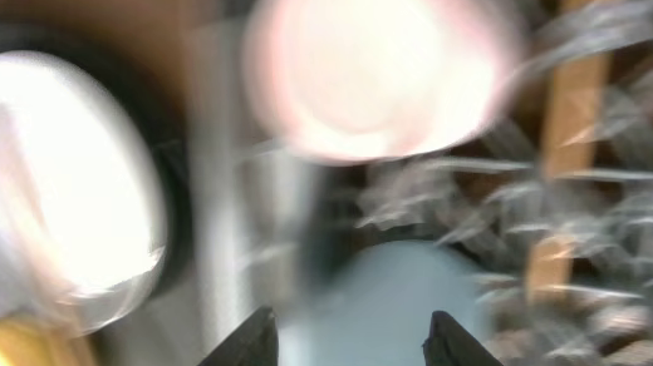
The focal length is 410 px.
Question: Estimate the true distance between the spot at pixel (x=519, y=322) and the spot at pixel (x=631, y=288).
[A] 0.024 m
[B] 0.052 m
Answer: [B] 0.052 m

Question: In this picture, how far from the camera is the spot at pixel (x=631, y=288)?
[A] 0.174 m
[B] 0.659 m
[C] 1.284 m
[D] 0.338 m
Answer: [A] 0.174 m

Question: If you measured from the camera, would the spot at pixel (x=597, y=132) or the spot at pixel (x=163, y=257) be closer?
[A] the spot at pixel (x=597, y=132)
[B] the spot at pixel (x=163, y=257)
Answer: [A] the spot at pixel (x=597, y=132)

Question: How far is the spot at pixel (x=263, y=41) from me, looking through this camera?
[A] 0.486 m
[B] 0.057 m
[C] 0.116 m
[D] 0.237 m
Answer: [C] 0.116 m

Question: What's the length of the vector from the spot at pixel (x=598, y=286) to the spot at pixel (x=163, y=257)?
[A] 0.250 m
[B] 0.445 m
Answer: [A] 0.250 m

Question: Distance of the spot at pixel (x=519, y=322) from the lens?
[A] 0.362 m
[B] 0.108 m
[C] 0.662 m
[D] 0.197 m
Answer: [D] 0.197 m

